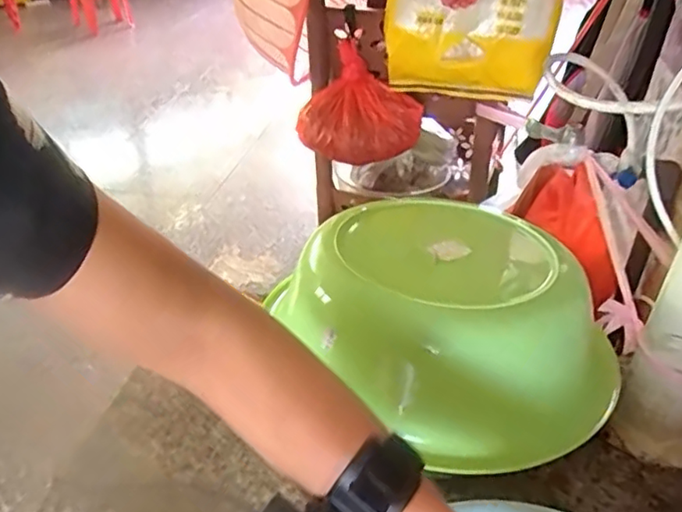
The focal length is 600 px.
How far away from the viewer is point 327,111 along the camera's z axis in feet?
2.807

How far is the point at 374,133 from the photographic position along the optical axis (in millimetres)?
850

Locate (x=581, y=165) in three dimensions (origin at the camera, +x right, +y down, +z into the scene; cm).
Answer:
(30.1, -11.4, 75.4)

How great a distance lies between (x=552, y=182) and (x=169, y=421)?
561mm

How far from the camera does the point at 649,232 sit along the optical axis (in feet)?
2.207

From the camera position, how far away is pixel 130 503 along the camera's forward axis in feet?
1.734

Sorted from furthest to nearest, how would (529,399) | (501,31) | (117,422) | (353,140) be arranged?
(353,140) > (501,31) > (117,422) > (529,399)

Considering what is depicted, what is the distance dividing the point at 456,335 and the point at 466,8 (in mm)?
456

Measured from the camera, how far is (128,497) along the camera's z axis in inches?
20.97

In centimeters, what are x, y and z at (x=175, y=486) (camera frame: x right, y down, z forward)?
(-15.1, 20.9, 54.8)

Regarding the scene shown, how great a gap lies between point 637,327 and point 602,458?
13.2 cm

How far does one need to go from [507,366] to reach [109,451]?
0.374 metres

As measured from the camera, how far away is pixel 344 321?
20.40 inches

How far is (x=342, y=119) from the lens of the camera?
2.756ft

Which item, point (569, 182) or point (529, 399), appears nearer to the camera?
point (529, 399)

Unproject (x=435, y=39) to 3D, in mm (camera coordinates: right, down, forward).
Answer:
(120, -276, 768)

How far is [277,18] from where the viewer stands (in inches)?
31.53

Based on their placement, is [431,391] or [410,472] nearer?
[410,472]

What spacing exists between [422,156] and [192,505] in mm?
814

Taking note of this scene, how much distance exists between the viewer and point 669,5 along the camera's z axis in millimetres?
1145

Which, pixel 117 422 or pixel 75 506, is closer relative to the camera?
pixel 75 506

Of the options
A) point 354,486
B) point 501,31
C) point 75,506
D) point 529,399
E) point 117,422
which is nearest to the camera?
point 354,486

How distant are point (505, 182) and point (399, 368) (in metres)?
0.459
